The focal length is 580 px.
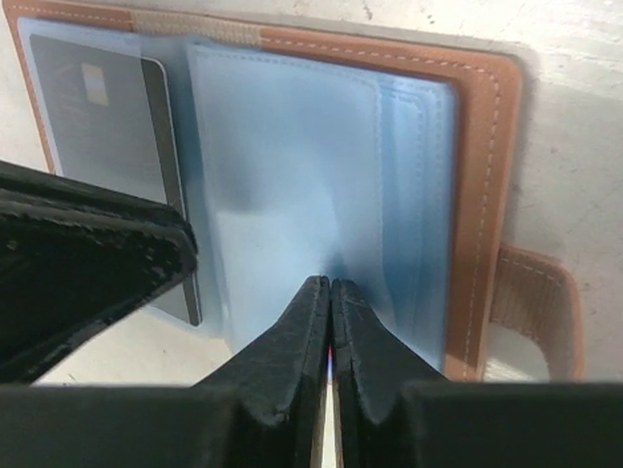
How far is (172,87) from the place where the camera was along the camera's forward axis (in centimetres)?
14.8

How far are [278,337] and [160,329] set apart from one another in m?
0.137

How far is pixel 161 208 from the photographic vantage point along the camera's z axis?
138 mm

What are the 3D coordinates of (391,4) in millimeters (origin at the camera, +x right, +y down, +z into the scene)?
(16, -46, 114)

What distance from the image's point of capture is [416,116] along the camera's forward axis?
11.6cm

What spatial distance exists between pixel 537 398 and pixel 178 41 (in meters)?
0.131

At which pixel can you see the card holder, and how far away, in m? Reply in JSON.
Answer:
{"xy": [473, 168], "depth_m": 0.117}

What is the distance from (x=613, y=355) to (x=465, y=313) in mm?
33

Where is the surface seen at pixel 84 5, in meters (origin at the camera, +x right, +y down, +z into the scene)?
(-0.063, -0.064, 0.162)

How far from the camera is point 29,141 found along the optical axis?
0.708ft

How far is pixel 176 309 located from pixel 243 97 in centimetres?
8.6

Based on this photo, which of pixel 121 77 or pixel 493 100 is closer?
pixel 493 100

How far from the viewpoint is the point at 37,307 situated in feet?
0.398

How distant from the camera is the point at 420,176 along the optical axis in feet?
0.399

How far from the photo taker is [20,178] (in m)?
0.120

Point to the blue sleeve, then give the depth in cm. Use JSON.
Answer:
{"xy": [300, 168], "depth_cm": 13.8}

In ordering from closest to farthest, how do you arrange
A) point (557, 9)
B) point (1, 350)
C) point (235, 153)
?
point (557, 9), point (1, 350), point (235, 153)

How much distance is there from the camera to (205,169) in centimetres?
15.5

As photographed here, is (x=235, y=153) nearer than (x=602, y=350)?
No
